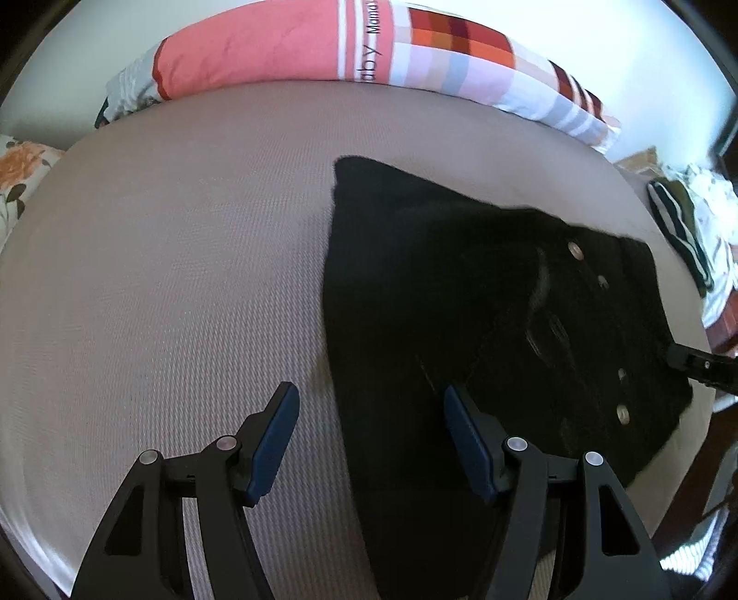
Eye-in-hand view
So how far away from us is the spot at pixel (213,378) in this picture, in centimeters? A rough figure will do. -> 13cm
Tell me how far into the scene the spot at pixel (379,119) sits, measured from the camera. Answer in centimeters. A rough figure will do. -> 26cm
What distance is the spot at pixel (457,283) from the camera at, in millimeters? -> 130mm
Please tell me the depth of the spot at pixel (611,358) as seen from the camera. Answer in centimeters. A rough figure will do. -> 12cm
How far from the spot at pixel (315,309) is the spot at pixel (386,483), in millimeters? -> 94mm
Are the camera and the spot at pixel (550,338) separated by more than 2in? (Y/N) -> Y
